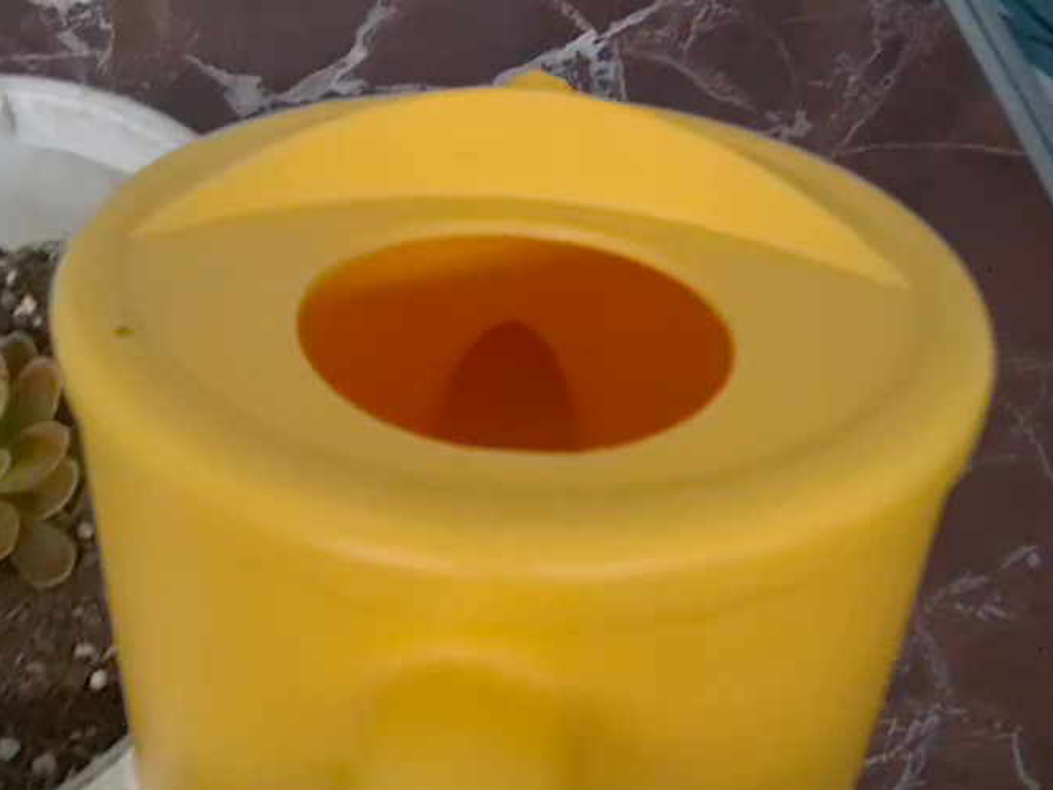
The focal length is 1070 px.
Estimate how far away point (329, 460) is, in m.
0.08
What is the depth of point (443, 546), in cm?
7.5
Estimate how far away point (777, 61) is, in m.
0.45
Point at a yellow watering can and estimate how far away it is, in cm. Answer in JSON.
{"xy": [351, 299], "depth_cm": 11.2}
